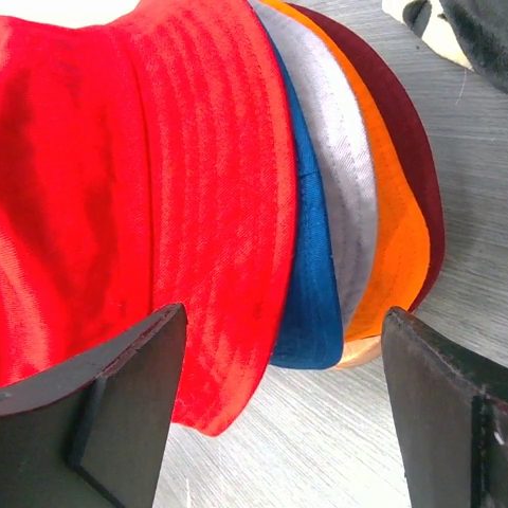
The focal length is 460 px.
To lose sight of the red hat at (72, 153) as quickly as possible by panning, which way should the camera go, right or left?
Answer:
right
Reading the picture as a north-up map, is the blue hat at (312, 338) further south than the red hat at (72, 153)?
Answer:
yes
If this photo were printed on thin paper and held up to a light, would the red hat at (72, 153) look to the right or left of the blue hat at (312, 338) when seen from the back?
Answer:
right
